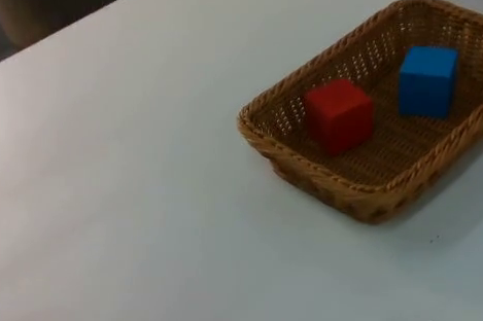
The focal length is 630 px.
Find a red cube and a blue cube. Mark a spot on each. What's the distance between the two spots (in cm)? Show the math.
Red cube: at (338, 107), depth ~ 60.0 cm
Blue cube: at (427, 74), depth ~ 61.9 cm
Offset in the image plane ~ 9.6 cm
Depth offset = 61.9 - 60.0 = 1.9 cm
Total distance = sqrt(offset in the image plane**2 + depth offset**2) = sqrt(9.6**2 + 1.9**2) = 9.8 cm
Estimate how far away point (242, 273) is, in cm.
55.6
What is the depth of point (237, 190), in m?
0.627
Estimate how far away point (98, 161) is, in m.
0.679
